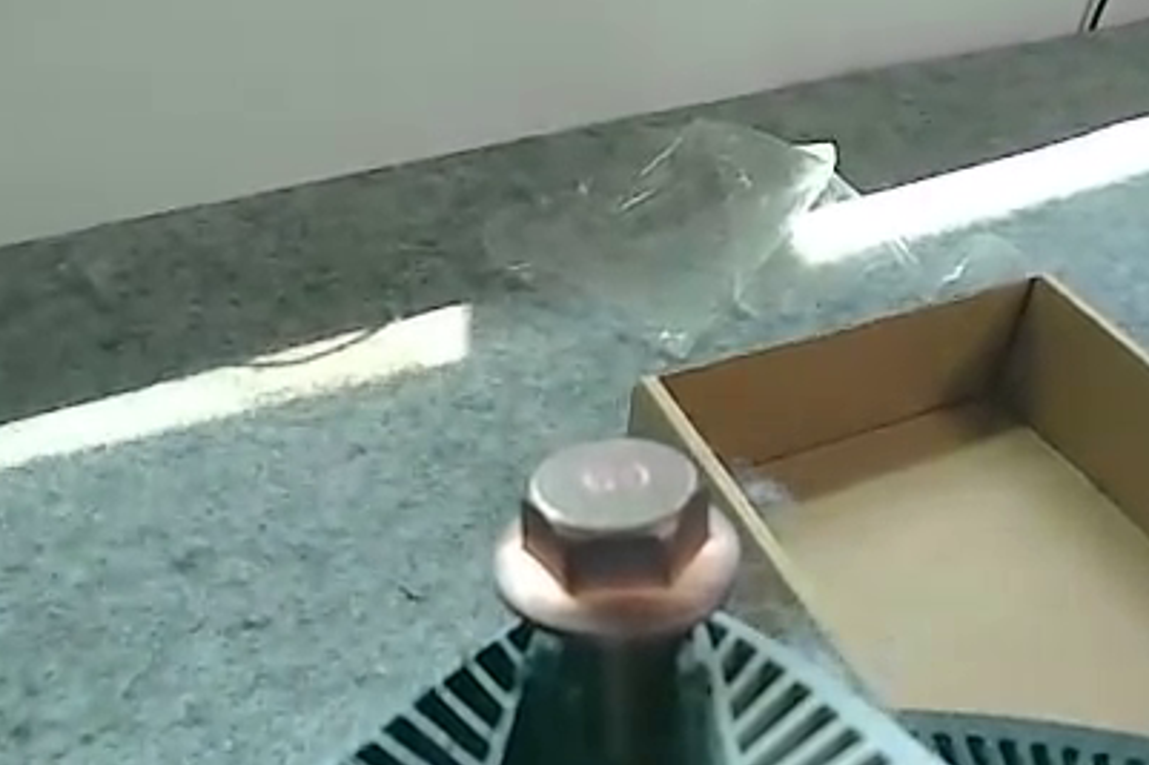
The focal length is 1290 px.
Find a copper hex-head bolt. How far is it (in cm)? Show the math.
Pixel: (620, 554)
Edge pixels: (617, 439), (617, 640)
Size in pixels = 640 − 439 = 201 px
Physical size ≈ 1.7 cm
Distance from the camera = focal length × physical size / size in pixels = 1290 × 1.7 / 201 = 10.9 cm
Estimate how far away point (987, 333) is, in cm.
42.3
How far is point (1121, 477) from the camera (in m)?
0.405
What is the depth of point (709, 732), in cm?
10.7
